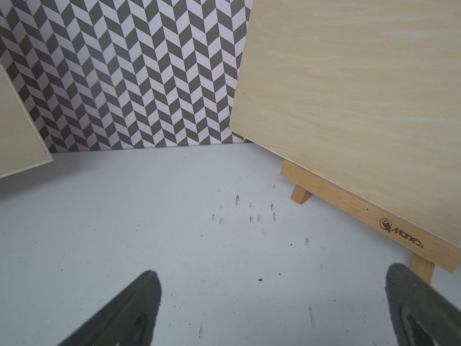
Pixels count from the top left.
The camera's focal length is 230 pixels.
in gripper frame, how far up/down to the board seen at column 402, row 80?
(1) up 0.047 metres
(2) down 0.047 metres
1
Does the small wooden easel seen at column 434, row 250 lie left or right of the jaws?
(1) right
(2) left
1
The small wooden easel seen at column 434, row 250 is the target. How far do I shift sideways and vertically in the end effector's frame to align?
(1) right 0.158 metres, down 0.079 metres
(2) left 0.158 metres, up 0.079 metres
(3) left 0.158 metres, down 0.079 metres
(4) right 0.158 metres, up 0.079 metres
1
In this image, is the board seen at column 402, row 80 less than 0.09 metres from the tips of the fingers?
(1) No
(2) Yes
1
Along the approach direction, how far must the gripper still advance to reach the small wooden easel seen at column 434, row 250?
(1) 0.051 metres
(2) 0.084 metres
2
